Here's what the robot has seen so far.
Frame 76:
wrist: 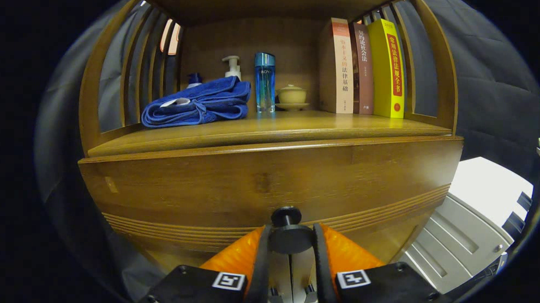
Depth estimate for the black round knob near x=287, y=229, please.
0.118 metres
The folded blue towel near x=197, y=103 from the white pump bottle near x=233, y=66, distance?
0.255 metres
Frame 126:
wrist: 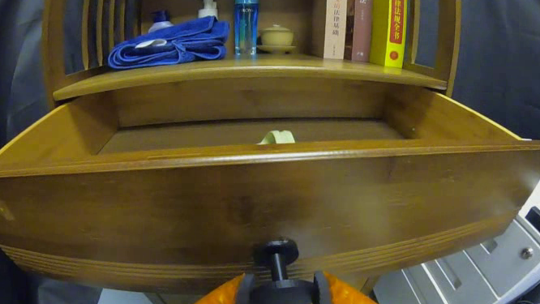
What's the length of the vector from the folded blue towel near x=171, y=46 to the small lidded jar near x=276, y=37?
0.260 metres
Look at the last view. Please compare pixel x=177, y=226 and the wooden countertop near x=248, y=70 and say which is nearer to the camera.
Pixel x=177, y=226
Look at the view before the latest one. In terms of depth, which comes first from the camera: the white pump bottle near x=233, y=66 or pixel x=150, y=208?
Pixel x=150, y=208
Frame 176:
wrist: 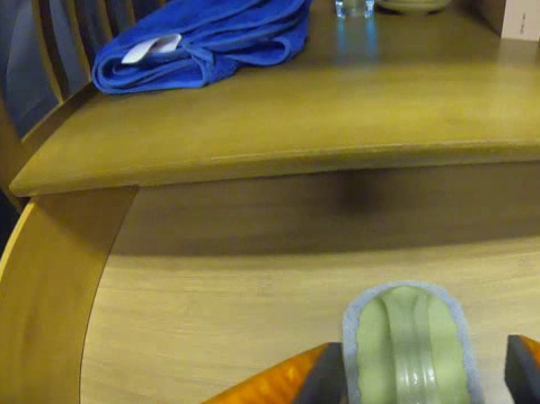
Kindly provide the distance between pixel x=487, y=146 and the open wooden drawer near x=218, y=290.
0.228 metres
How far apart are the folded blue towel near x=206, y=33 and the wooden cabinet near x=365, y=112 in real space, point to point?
0.156 metres
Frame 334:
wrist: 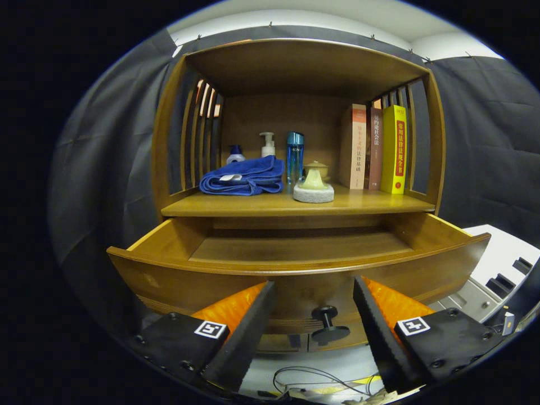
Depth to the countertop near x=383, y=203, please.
0.302 metres
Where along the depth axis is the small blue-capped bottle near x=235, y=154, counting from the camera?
0.603 metres
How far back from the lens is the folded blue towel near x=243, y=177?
0.416 metres
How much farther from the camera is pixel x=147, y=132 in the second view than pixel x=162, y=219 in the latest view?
0.120 metres
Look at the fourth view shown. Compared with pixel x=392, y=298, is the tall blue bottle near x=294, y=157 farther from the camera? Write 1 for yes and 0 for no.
1
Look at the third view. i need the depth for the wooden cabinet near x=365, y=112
0.198 metres
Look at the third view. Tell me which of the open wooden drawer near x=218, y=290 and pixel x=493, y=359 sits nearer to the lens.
Pixel x=493, y=359
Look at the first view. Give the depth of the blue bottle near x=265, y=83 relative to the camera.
0.453 metres
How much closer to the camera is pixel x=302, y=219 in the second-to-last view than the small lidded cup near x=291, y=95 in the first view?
0.126 metres
